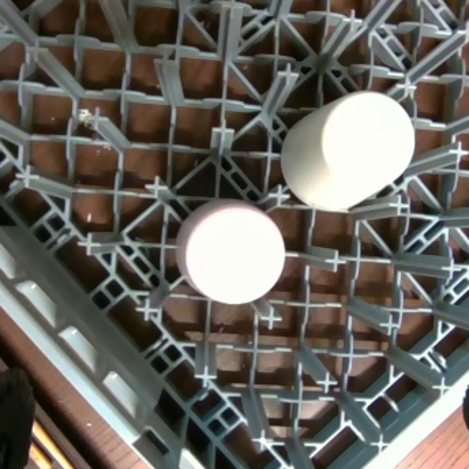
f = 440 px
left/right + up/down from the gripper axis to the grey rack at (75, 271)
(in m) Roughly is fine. left: 0.13 and down: 0.09
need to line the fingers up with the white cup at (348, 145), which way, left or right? right
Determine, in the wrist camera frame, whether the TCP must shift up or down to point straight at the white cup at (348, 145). up
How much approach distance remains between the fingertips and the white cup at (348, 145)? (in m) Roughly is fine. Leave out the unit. 0.19
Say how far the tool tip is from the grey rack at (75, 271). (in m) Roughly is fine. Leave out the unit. 0.28
